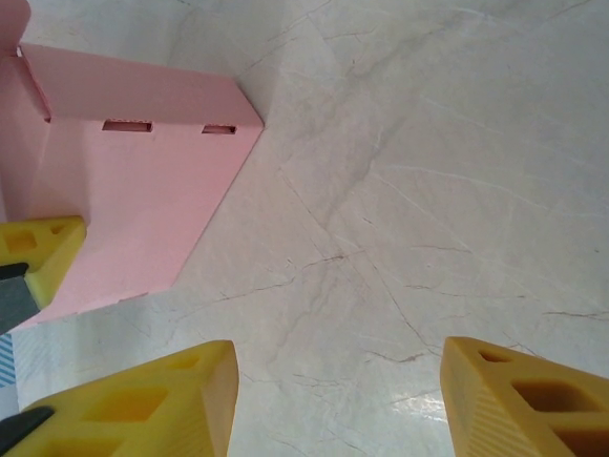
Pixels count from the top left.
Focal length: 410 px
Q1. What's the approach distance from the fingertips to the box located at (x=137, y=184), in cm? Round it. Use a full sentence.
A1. The forward offset of the box located at (x=137, y=184) from the gripper's fingertips along the tool axis is 11 centimeters.

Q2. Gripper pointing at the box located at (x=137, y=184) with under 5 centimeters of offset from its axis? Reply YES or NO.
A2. NO

